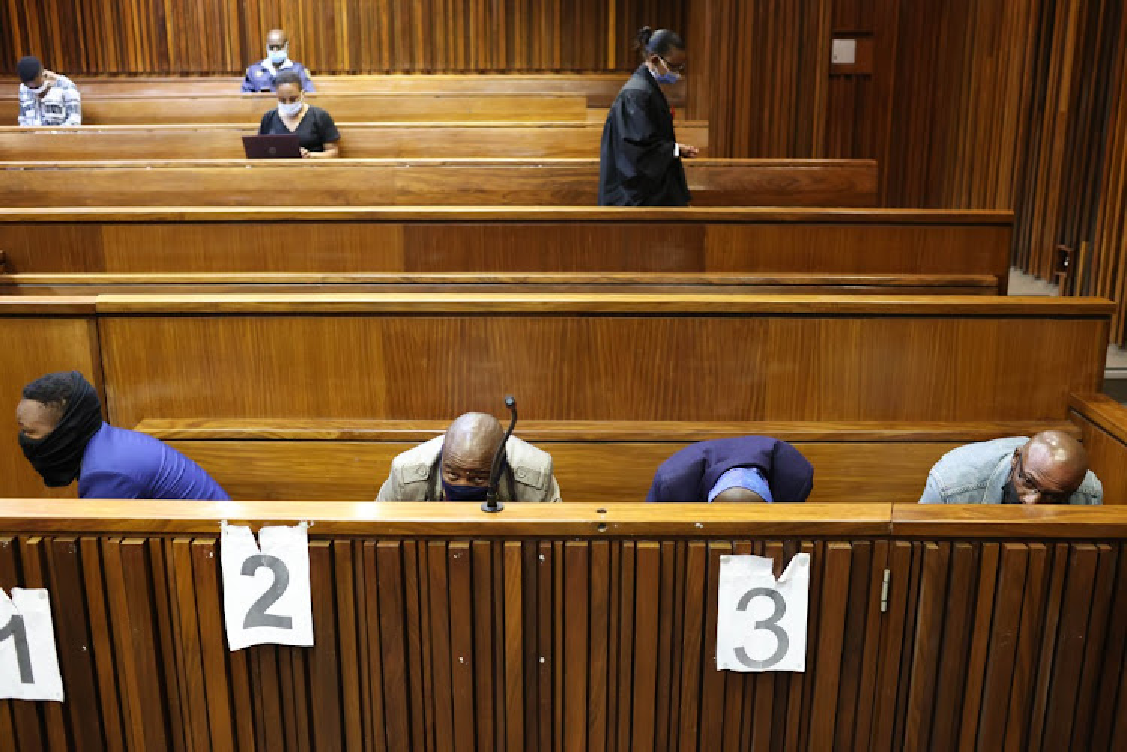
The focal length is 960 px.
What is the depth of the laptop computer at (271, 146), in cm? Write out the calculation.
Opposite edges: (243, 147), (300, 147)
Real size ≈ 21.2 cm
Size in pixels = 300 - 243 = 57 px
Distance = focal length × real size / size in pixels = 960 × 21.2 / 57 = 357.1 cm
